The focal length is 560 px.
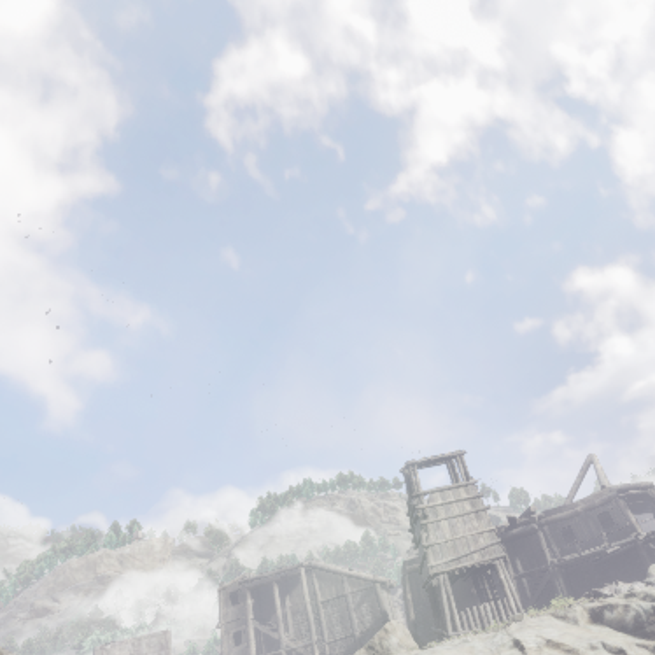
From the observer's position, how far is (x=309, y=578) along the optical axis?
148 ft

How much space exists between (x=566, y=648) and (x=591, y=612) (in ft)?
11.7

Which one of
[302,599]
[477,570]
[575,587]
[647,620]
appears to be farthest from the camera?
[302,599]

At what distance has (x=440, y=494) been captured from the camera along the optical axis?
2718 centimetres

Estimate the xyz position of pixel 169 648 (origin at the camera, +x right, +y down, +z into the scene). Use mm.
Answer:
(-13397, 28814, 51601)

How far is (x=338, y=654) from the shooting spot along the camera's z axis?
41393 millimetres

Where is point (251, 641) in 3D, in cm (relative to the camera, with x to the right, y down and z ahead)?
(-515, 2336, 4184)

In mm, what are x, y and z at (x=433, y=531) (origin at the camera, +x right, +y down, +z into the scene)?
(5278, 9990, 26166)

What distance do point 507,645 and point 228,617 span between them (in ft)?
104

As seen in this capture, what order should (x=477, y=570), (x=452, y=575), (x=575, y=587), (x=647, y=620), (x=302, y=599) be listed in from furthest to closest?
(x=302, y=599)
(x=575, y=587)
(x=477, y=570)
(x=452, y=575)
(x=647, y=620)

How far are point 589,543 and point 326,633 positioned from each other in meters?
22.1

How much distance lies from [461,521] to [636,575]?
11.5 meters

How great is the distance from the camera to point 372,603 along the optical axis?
4242 cm

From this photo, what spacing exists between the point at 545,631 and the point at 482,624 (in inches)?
262

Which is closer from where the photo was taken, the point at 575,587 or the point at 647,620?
the point at 647,620

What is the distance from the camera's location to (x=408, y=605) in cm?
3441

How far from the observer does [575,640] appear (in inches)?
665

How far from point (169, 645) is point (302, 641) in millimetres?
15594

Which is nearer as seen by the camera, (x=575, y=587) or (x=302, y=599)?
(x=575, y=587)

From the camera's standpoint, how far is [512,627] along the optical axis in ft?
59.2

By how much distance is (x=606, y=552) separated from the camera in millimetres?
27084

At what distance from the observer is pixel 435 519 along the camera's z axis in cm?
2632
